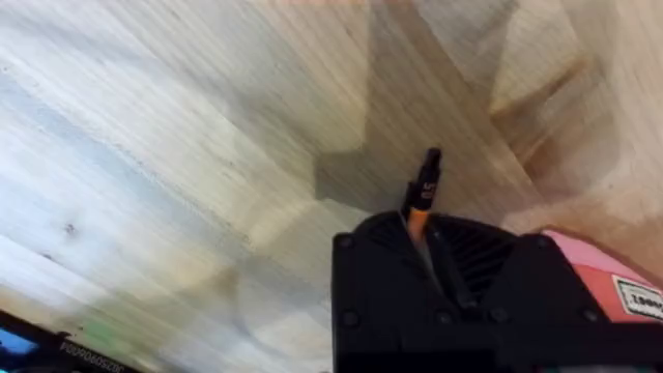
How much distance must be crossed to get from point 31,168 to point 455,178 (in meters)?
0.21

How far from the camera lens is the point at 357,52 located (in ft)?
0.52

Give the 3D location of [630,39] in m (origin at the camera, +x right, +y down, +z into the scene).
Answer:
(0.131, -0.065, 0.163)

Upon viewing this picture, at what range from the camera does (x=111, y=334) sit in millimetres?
251

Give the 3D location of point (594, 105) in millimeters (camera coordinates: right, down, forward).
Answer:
(126, -40, 179)

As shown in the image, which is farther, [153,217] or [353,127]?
[153,217]

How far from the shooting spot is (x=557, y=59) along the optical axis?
0.17m

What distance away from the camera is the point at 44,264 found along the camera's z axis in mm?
215

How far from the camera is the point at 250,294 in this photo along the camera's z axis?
23.7 centimetres

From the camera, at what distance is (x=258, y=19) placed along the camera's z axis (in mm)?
150

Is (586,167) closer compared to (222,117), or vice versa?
(222,117)

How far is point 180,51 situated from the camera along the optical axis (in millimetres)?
155

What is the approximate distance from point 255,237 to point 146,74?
9.9 centimetres

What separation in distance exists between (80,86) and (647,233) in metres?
0.31

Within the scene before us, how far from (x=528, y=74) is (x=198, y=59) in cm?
14.4

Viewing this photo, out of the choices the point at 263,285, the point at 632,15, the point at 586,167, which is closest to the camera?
the point at 632,15

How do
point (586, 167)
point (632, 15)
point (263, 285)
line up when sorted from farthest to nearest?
1. point (263, 285)
2. point (586, 167)
3. point (632, 15)

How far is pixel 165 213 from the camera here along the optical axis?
0.20 metres

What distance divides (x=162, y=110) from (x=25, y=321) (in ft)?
0.59

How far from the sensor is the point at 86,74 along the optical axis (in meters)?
0.16

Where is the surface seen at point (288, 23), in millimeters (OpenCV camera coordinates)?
(-16, -67, 152)

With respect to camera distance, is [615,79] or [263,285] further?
[263,285]

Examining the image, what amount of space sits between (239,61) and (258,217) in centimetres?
8.2
